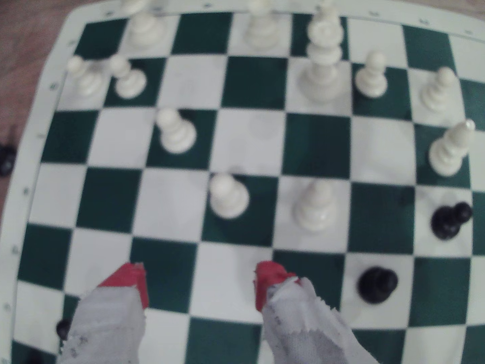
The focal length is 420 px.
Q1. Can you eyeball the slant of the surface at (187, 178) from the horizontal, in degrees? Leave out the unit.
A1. 0

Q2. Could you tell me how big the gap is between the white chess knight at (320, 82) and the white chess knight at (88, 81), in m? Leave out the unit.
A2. 0.124

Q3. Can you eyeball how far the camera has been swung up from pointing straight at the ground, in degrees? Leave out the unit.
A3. 20

